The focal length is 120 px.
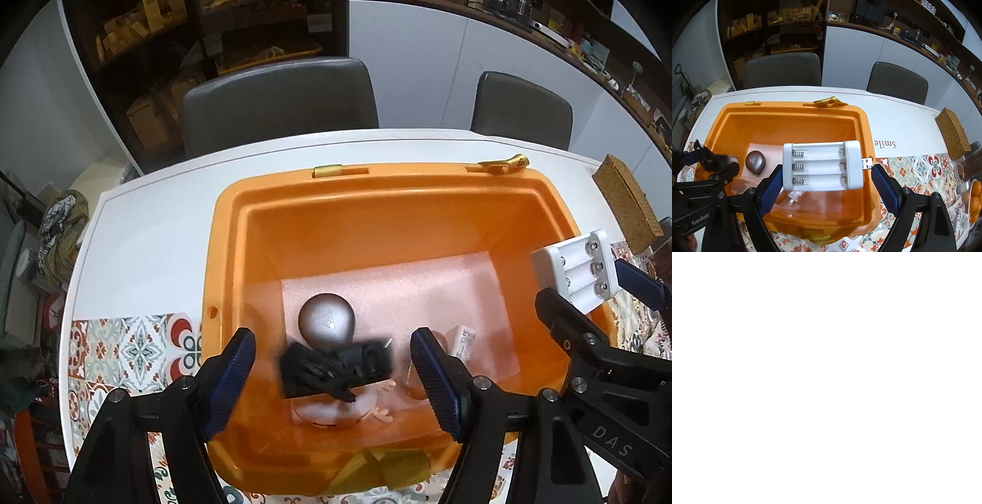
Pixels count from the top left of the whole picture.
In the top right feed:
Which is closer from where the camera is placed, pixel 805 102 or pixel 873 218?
pixel 873 218

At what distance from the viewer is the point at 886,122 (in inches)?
15.44

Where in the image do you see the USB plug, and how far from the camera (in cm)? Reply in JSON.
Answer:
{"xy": [867, 163], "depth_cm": 11.2}

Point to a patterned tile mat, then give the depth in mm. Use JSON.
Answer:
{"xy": [914, 170], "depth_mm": 293}

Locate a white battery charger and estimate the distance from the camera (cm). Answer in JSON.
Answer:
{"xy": [822, 166], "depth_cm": 10.9}

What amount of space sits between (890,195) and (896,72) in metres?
0.546

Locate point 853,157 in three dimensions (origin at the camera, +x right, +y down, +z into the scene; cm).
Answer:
(2.2, 2.1, 10.5)

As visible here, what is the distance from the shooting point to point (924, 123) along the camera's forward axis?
1.385 ft

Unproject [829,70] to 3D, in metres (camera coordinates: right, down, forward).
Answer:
(0.003, -0.443, 0.758)

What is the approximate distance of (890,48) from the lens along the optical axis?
23.94 inches

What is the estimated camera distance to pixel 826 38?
22.10 inches

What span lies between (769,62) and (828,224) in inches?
22.67

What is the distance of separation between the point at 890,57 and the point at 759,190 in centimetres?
98.6

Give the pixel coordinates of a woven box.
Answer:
(953, 133)

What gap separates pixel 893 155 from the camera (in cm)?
31.9

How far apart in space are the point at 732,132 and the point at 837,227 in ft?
0.877

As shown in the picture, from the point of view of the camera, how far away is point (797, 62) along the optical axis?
43.4 cm

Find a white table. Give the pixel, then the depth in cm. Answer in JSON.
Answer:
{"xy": [895, 124], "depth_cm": 39.1}

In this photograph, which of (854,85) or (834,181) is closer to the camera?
(834,181)

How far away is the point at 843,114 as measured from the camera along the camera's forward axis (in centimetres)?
20.3

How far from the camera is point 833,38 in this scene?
567 mm

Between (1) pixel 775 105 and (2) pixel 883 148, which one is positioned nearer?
(1) pixel 775 105
